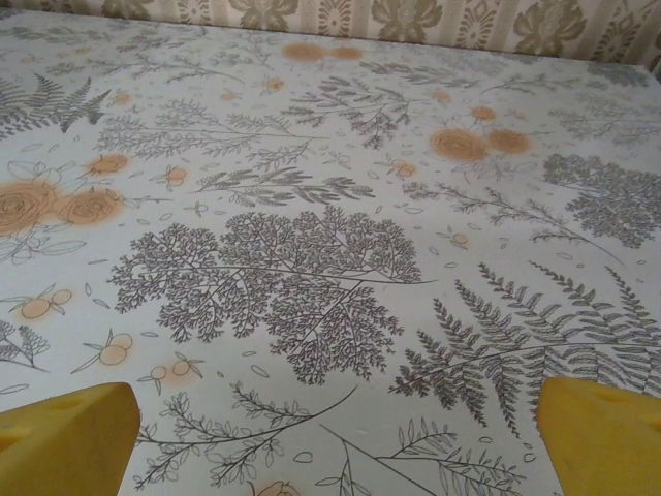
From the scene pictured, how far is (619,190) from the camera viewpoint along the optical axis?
268 millimetres

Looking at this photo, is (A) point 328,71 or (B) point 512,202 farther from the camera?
(A) point 328,71

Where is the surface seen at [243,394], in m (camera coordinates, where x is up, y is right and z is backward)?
(-0.060, -0.037, -0.165)

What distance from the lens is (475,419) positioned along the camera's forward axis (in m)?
0.163

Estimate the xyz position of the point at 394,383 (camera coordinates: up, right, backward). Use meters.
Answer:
(-0.058, 0.026, -0.171)

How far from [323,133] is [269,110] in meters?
0.051

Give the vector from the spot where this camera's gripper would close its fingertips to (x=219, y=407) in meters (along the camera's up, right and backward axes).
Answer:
(-0.028, -0.047, -0.067)

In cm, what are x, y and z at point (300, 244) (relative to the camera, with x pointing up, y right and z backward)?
(0.2, -1.8, -21.9)

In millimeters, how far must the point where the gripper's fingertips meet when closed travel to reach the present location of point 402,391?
85

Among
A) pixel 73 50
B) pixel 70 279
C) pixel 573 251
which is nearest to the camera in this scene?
pixel 70 279

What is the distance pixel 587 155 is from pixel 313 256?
22.5 centimetres

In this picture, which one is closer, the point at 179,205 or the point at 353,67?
the point at 179,205

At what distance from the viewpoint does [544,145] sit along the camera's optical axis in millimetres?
299

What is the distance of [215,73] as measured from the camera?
33.9 cm

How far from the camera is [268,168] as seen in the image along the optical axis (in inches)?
10.25

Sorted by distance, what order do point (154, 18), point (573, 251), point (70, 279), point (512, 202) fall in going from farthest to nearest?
point (154, 18), point (512, 202), point (573, 251), point (70, 279)

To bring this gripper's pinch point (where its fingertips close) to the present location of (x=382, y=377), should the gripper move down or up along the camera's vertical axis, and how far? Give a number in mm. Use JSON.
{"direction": "down", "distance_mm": 20}

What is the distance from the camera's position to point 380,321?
7.51 inches

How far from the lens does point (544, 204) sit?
0.835 ft

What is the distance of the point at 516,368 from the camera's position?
17.9 cm

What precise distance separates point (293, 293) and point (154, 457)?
3.47 inches

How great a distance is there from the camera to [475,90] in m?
0.348

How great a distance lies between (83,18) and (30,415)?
45.6 centimetres

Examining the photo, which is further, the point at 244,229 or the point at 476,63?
the point at 476,63

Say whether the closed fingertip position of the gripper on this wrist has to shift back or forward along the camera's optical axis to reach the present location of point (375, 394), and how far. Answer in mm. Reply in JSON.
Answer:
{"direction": "forward", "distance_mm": 75}

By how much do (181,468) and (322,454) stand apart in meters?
0.052

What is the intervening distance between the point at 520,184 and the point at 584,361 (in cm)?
12.5
